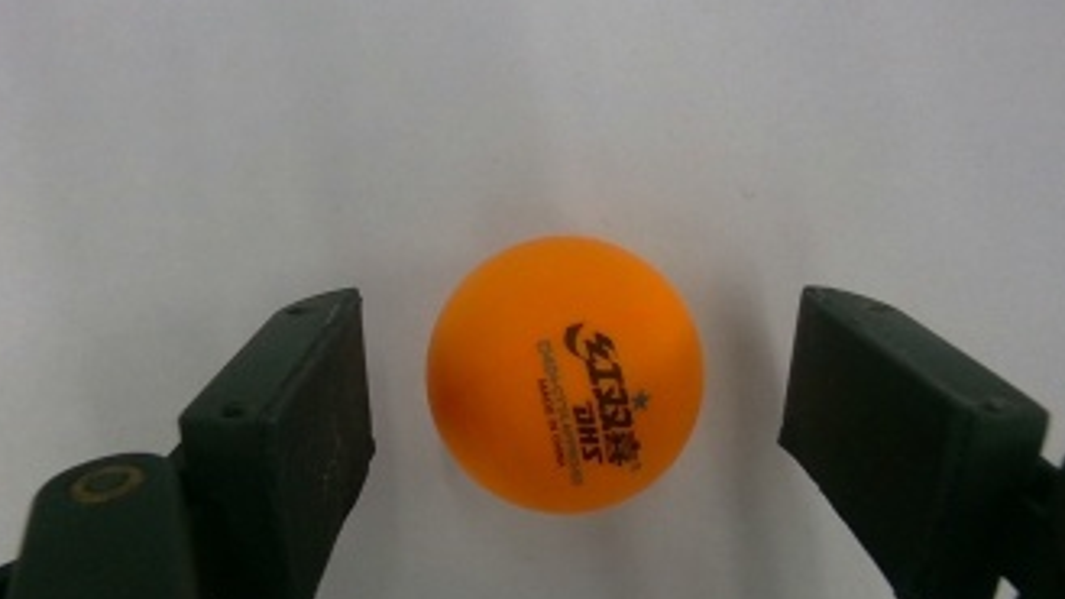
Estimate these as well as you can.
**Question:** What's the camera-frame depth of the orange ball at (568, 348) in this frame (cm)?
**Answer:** Around 8.6 cm.

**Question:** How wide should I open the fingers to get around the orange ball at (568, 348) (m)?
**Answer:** Around 0.037 m.

